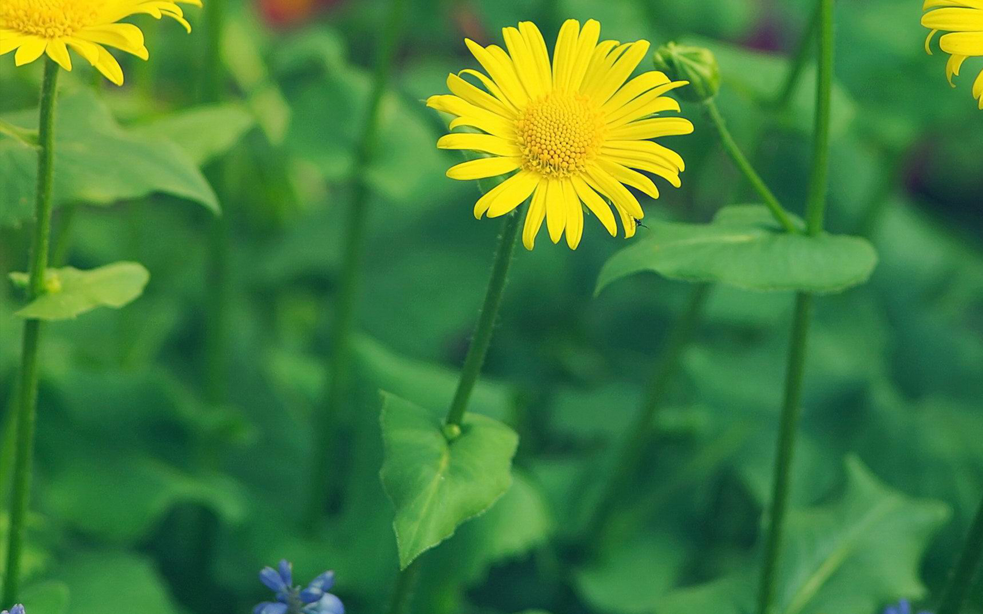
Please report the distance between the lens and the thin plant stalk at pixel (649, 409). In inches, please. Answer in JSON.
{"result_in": 15.8}

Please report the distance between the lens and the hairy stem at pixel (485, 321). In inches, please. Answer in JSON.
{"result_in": 11.7}

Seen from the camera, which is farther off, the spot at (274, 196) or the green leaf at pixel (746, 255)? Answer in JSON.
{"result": "spot at (274, 196)"}

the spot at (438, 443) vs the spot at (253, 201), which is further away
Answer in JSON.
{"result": "spot at (253, 201)"}

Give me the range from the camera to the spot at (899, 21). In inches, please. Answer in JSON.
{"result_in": 17.7}

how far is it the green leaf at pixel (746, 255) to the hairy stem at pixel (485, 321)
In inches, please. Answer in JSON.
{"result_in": 2.1}

